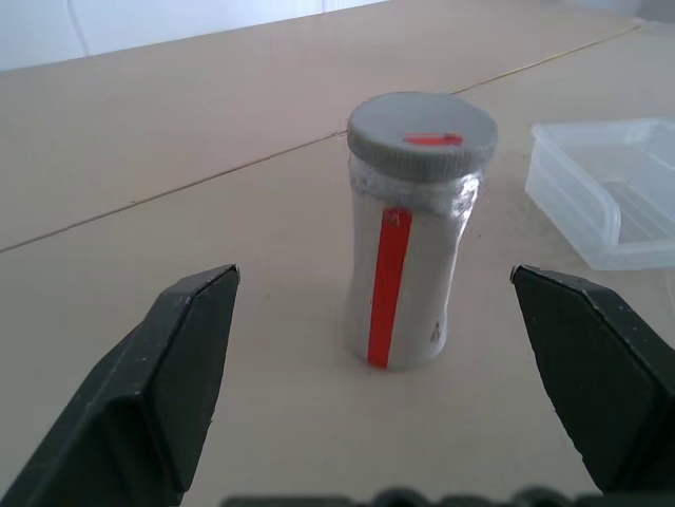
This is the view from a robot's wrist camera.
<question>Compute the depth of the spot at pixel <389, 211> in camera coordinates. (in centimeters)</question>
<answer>Depth: 14 cm.</answer>
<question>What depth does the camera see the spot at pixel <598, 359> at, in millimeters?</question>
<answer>Maybe 72 mm.</answer>
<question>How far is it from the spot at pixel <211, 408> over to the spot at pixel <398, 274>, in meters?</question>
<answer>Best guess: 0.09 m.</answer>
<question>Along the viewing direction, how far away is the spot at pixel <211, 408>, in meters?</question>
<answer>The depth is 0.08 m.</answer>
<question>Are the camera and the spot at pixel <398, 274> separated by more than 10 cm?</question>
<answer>Yes.</answer>
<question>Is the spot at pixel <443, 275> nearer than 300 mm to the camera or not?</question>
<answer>Yes.</answer>
